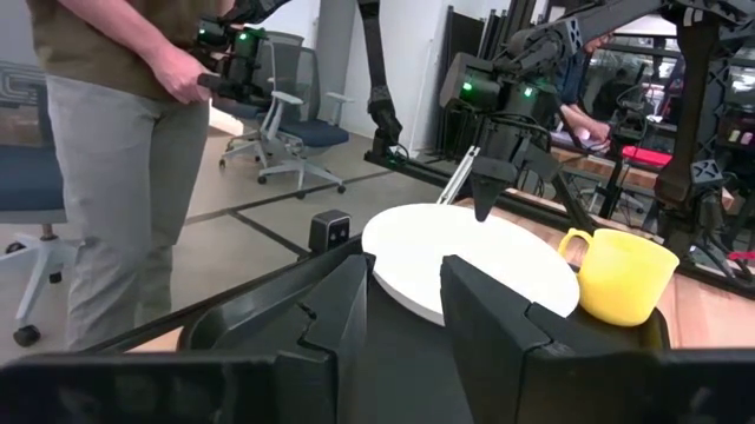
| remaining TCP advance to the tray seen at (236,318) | 18.6 centimeters. |
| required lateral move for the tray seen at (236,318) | Left. |
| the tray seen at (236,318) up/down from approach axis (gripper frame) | 14.9 centimeters down. |
